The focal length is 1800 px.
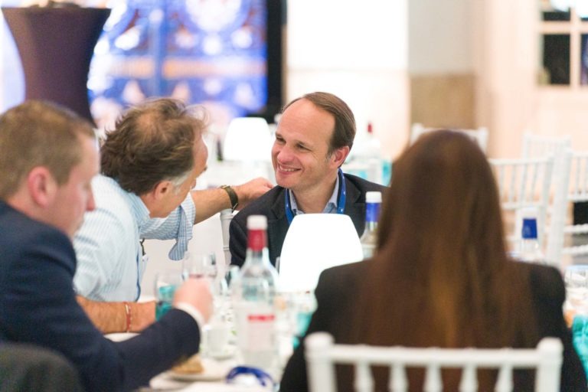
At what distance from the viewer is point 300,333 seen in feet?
12.3

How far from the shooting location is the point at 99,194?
4.26m

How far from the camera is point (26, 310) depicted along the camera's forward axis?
9.18 ft

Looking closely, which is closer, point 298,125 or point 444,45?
point 298,125

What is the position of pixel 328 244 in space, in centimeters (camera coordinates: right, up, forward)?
(7, -11, 393)

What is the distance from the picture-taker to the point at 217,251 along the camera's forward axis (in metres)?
5.75

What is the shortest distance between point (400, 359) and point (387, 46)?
44.6ft

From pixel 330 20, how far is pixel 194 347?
41.9 feet

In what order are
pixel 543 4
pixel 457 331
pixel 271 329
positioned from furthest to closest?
pixel 543 4 > pixel 271 329 > pixel 457 331

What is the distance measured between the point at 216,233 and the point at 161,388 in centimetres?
260

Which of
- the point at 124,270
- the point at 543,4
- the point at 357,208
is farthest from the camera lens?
the point at 543,4

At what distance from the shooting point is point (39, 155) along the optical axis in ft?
9.53

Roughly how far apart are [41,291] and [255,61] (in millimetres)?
14127

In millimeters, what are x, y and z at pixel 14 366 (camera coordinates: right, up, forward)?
(-374, -228, 2414)

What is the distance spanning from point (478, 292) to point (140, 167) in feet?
5.97

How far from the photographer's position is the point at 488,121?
1609 centimetres

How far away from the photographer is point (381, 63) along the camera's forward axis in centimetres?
1591

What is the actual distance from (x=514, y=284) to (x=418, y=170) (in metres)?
0.25

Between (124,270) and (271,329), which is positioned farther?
(124,270)

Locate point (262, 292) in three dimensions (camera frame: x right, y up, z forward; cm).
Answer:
(-6, -20, 366)

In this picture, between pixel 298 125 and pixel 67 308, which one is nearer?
pixel 67 308

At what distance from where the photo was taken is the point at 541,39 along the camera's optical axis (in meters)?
15.5

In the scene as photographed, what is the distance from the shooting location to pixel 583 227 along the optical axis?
32.8ft
